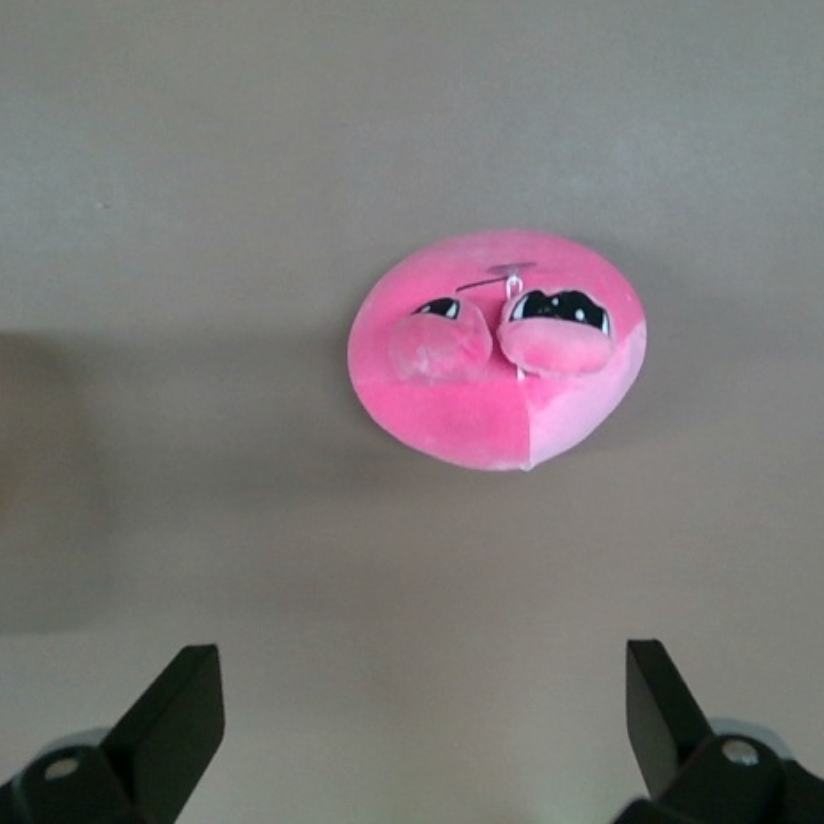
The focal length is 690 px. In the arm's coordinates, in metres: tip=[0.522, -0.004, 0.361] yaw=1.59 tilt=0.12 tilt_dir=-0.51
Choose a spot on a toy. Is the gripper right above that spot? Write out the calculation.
Toy: at (495, 346)
Spot straight below the gripper: (470, 424)
Offset right in the picture ≈ 0.014 m
Offset up in the picture ≈ 0.047 m
Picture right, in the arm's axes = (cos(yaw), sin(yaw)) = (cos(1.59), sin(1.59)) = (-0.019, 1.000)
Picture up, in the arm's axes = (-sin(yaw), cos(yaw)) = (-1.000, -0.019)
Move = offset right * picture right + offset up * picture up = 0.014 * (-0.019, 1.000) + 0.047 * (-1.000, -0.019) = (-0.047, 0.013) m
Goal = tip + move = (0.522, -0.004) + (-0.047, 0.013) = (0.475, 0.009) m
Distance to move = sqrt((-0.047)^2 + 0.013^2) = 0.049 m
Lined up (within 0.02 m)? 0.049 >= 0.02, so no
